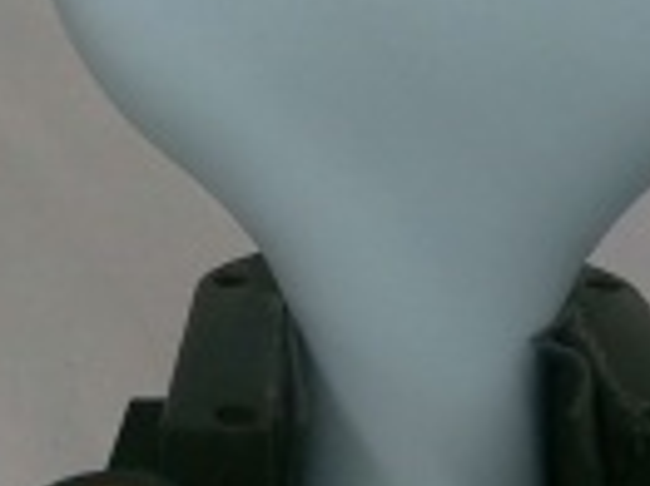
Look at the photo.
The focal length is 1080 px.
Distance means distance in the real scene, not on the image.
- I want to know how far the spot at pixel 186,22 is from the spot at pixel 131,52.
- Roughly 0.5 centimeters.
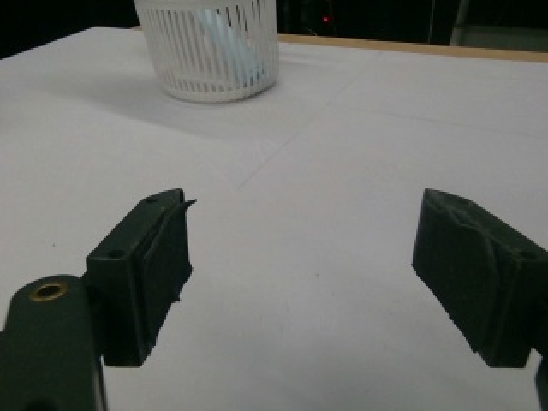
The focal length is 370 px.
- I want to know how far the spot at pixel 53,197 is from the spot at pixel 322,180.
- Roughly 17.9 centimeters.
